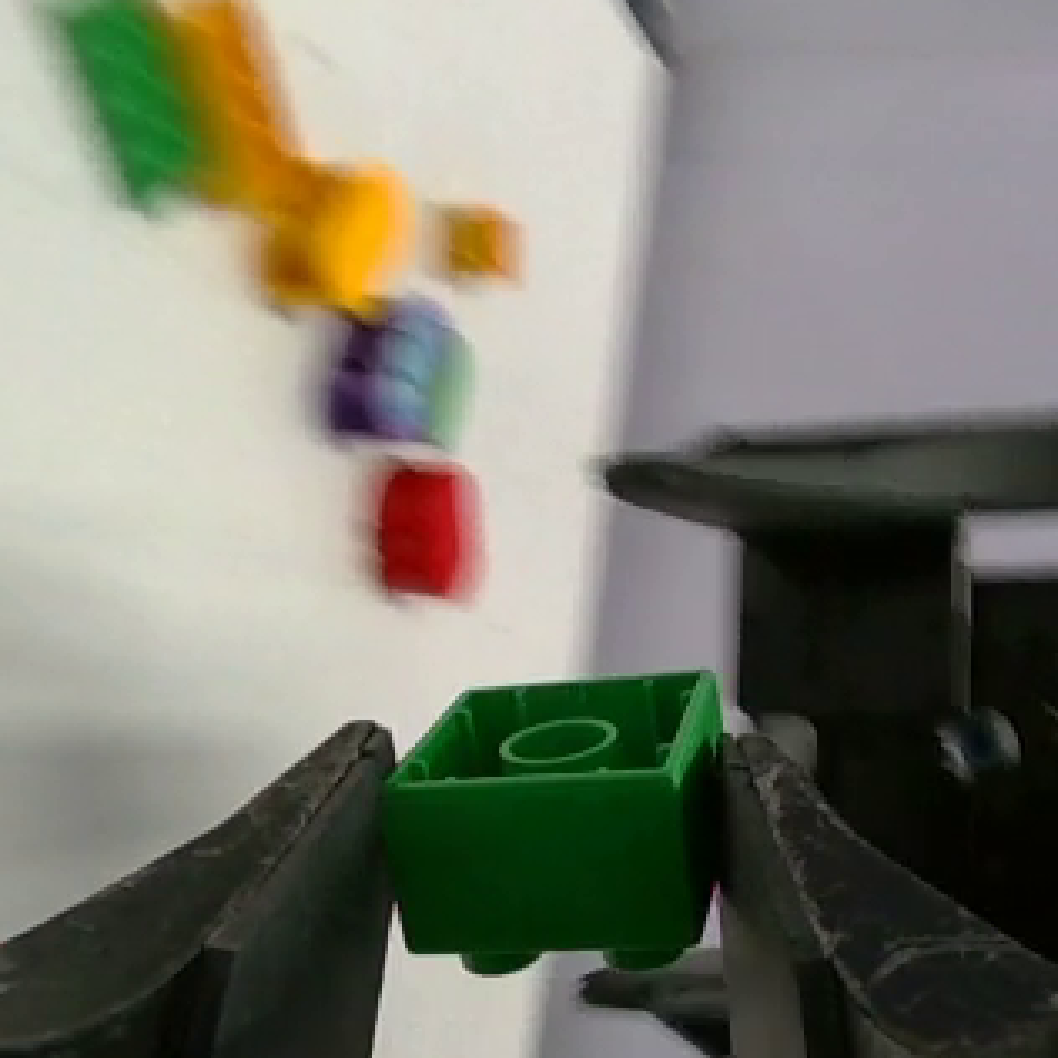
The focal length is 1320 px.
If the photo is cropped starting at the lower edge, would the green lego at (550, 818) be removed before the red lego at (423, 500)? Yes
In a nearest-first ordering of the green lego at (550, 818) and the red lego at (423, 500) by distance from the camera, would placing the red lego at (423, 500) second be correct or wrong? Correct
